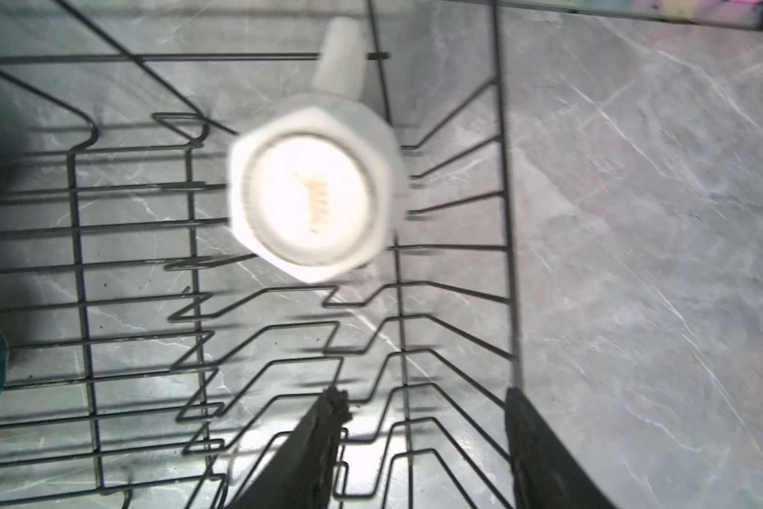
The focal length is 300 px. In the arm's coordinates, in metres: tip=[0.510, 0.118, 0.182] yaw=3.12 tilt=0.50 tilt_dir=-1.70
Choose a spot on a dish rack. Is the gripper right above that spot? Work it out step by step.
Dish rack: pixel (150, 452)
Where the gripper would land: (405, 300)
Error right in the image ≈ -0.201 m
Error up in the image ≈ -0.106 m
Image right, in the arm's axes = (cos(yaw), sin(yaw)) = (cos(3.12), sin(3.12)) = (-1.000, 0.022)
Image up, in the arm's axes = (-sin(yaw), cos(yaw)) = (-0.022, -1.000)
Move = error right × image right + error up × image up = -0.201 × (-1.000, 0.022) + (-0.106) × (-0.022, -1.000) = (0.203, 0.102) m
Target = tip + move = (0.510, 0.118) + (0.203, 0.102) = (0.713, 0.220) m
Distance to move = √(0.203² + 0.102²) = 0.227 m
Lined up (within 0.02 m)? 0.227 ≥ 0.02, so no
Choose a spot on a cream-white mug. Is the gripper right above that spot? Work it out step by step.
Cream-white mug: pixel (315, 174)
Where the gripper would land: (405, 300)
Error right in the image ≈ -0.035 m
Error up in the image ≈ 0.069 m
Image right, in the arm's axes = (cos(yaw), sin(yaw)) = (cos(3.12), sin(3.12)) = (-1.000, 0.022)
Image up, in the arm's axes = (-sin(yaw), cos(yaw)) = (-0.022, -1.000)
Move = error right × image right + error up × image up = -0.035 × (-1.000, 0.022) + 0.069 × (-0.022, -1.000) = (0.033, -0.070) m
Target = tip + move = (0.510, 0.118) + (0.033, -0.070) = (0.543, 0.048) m
Distance to move = √(0.033² + (-0.070)²) = 0.077 m
Lined up (within 0.02 m)? 0.077 ≥ 0.02, so no
